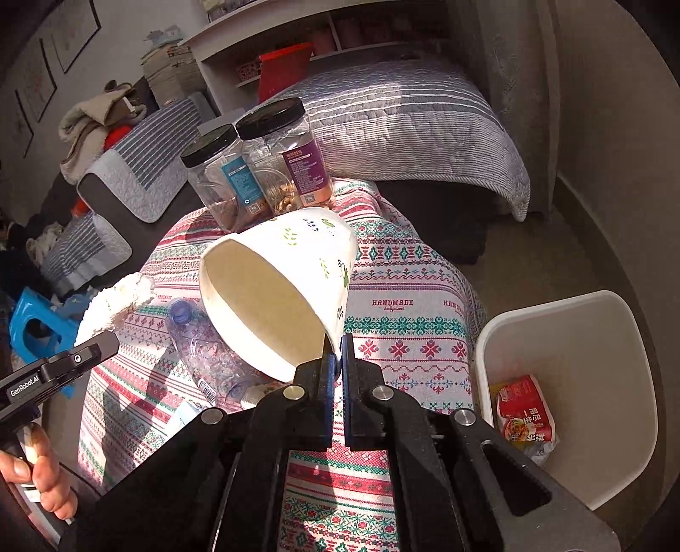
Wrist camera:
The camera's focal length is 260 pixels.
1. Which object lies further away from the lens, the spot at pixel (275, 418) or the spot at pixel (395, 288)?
The spot at pixel (395, 288).
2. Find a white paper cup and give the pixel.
(279, 293)
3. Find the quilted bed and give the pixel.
(395, 115)
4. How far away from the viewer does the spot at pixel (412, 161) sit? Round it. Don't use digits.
Thirty-five centimetres.
